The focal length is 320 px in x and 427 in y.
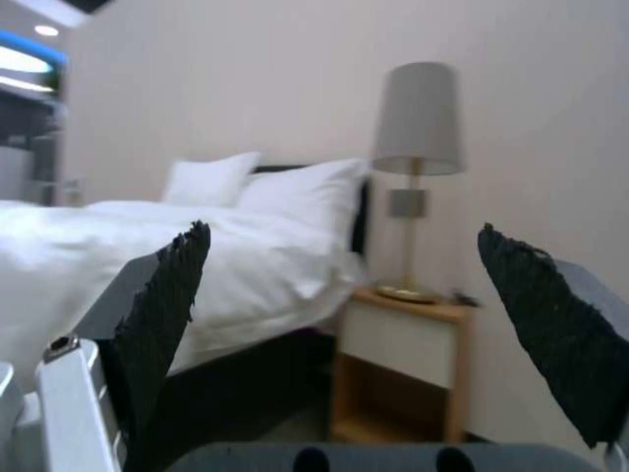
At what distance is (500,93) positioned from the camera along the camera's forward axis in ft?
4.027

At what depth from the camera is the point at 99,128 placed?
3149mm

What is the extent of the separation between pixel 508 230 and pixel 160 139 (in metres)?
2.451

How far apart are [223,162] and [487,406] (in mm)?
1575

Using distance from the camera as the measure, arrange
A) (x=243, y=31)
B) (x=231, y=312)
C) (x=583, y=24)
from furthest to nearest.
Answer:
(x=243, y=31), (x=583, y=24), (x=231, y=312)

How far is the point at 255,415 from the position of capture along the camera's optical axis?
111.5cm

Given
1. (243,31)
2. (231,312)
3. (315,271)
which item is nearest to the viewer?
(231,312)

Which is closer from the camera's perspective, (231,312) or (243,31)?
(231,312)

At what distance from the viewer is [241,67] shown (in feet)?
6.591

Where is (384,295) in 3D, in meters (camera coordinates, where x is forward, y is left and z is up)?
(1.058, -0.230, -0.148)

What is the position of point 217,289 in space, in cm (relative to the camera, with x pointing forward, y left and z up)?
(72.3, 22.3, -9.0)

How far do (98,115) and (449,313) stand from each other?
357.5 centimetres

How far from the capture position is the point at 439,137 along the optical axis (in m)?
0.997

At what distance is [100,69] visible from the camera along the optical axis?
10.416 ft

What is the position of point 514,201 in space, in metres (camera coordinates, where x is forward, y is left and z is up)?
(1.188, -0.750, 0.099)

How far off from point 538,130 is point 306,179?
2.997 feet

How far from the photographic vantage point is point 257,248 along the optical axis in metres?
0.887

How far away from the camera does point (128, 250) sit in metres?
0.591

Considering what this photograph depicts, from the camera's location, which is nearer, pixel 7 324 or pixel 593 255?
pixel 7 324

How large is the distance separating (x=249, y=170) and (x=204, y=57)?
0.864 metres

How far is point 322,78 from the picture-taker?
1.685 meters

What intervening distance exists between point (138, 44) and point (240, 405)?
2707mm

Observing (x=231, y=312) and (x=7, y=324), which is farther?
(x=231, y=312)
